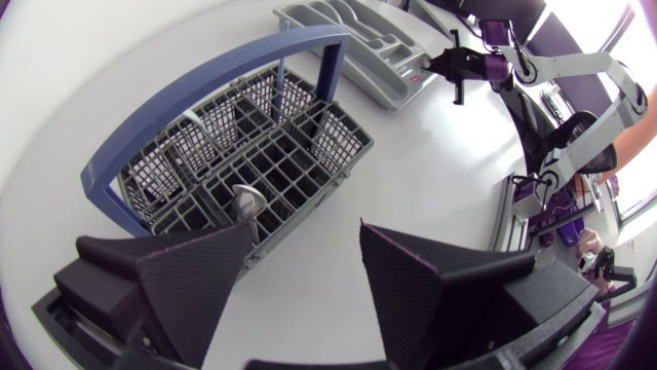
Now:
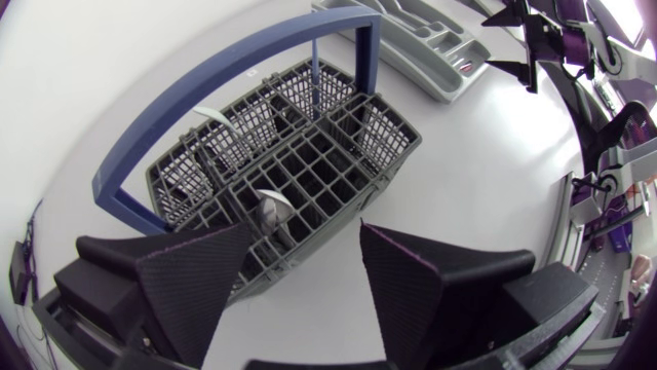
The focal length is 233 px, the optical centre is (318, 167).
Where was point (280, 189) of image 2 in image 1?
[252, 185]
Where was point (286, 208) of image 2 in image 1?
[260, 202]
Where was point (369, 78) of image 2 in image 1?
[329, 88]
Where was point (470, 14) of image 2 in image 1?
[422, 27]
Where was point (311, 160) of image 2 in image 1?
[278, 159]
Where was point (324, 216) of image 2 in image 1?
[292, 209]
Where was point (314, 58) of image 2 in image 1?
[280, 66]
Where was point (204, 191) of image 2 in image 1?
[174, 189]
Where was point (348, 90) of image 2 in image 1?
[307, 97]
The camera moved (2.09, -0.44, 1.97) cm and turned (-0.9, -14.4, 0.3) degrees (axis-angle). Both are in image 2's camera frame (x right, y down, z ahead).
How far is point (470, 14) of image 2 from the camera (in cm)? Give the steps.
In image 1: (422, 27)
Lens distortion: too large to triangulate
Depth by eye ~ 55.5 cm
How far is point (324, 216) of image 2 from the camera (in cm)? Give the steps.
In image 1: (292, 209)
Lens distortion: small
Corrected for the turn = (292, 209) rotated by (0.9, 14.4, -0.3) degrees = (351, 205)
Shift in x = 351 - 324 = 27 px
Pixels from centre = 351 - 318 = 33 px
Depth = (focal length * move right - pixels from centre * move ahead) / shift = (233 * 2.09 - 33 * 1.97) / 27 = (486.97 - 65.01) / 27 = 421.96 / 27 = 15.6 cm
